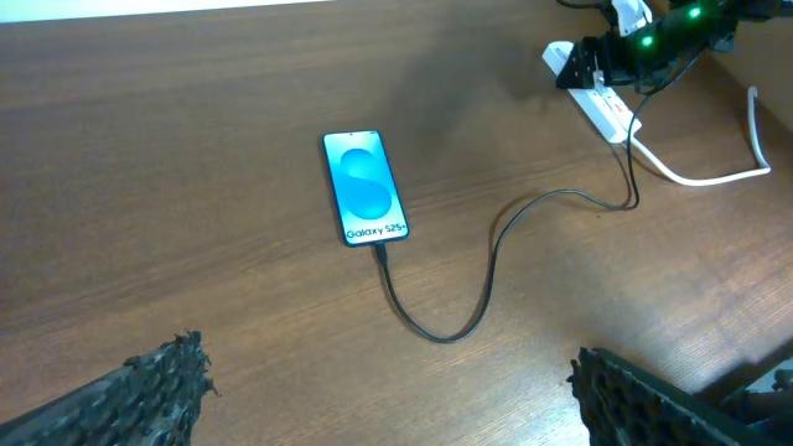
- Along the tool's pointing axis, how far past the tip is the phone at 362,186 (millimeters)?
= 383
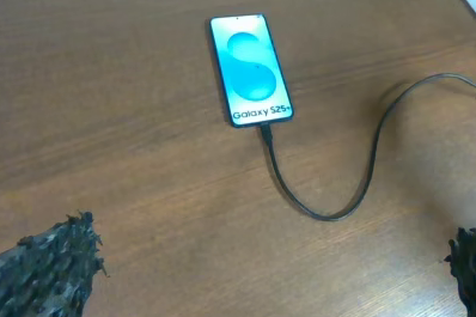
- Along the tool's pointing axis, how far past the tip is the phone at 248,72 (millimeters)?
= 377
